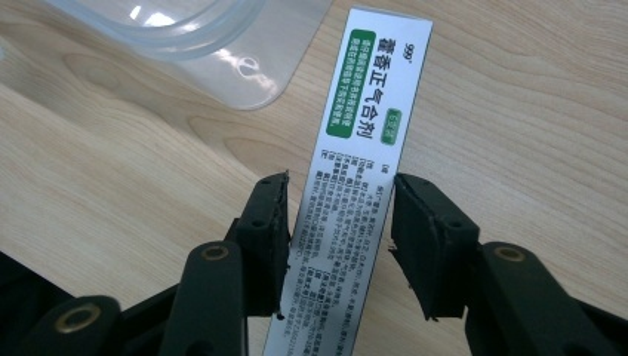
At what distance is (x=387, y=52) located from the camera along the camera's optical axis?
4.04 inches

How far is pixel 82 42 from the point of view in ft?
0.698

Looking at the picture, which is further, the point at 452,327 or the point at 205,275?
the point at 452,327

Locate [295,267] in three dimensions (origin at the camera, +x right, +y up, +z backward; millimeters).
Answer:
(-5, -26, -94)

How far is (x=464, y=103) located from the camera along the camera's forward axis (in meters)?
0.191

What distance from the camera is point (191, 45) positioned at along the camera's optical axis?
20.7 centimetres

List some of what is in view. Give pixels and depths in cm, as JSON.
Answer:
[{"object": "box", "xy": [357, 193], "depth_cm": 10.3}]

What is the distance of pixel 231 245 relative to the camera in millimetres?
71

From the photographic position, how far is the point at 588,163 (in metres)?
0.184

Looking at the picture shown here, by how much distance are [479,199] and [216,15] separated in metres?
0.199

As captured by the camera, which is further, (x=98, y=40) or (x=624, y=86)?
(x=98, y=40)

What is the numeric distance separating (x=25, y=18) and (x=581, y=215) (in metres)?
0.372

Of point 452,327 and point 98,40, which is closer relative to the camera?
point 452,327

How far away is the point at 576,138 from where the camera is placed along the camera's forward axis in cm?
18.5

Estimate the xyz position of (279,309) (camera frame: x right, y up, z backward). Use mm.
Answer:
(-9, -34, -84)

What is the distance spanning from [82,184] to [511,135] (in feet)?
0.881

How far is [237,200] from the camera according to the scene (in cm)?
19.8

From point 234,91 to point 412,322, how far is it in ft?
0.576
